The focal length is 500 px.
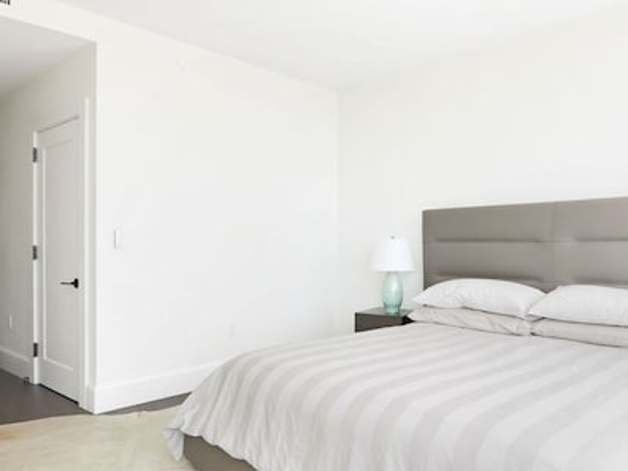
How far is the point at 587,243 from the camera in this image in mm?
3018

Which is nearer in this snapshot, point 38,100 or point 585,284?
point 585,284

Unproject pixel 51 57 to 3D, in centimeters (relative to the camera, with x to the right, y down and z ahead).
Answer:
(-193, -131, 388)

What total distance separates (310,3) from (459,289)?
6.84 ft

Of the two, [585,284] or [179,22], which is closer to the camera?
[585,284]

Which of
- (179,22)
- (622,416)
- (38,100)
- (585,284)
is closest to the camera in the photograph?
(622,416)

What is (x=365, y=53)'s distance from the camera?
13.1ft

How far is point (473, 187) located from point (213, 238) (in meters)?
2.11

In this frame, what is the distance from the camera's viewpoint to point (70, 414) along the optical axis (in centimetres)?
344

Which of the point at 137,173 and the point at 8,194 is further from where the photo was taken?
the point at 8,194

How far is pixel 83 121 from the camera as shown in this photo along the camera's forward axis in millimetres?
3639

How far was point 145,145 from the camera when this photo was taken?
3.73 m

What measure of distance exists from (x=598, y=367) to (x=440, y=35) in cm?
257

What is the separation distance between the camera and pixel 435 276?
394 cm

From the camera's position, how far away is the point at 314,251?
481 cm

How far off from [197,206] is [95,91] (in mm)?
1058

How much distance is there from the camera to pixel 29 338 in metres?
4.42

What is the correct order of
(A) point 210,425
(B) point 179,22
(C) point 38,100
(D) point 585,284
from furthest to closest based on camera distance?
(C) point 38,100
(B) point 179,22
(D) point 585,284
(A) point 210,425

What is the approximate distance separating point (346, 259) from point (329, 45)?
2007mm

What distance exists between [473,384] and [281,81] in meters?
3.51

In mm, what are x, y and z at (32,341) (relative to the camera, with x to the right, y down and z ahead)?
(-2334, 891, 4344)

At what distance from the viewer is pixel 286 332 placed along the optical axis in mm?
4579

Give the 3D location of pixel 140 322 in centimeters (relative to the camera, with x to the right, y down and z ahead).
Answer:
(-124, 63, 369)
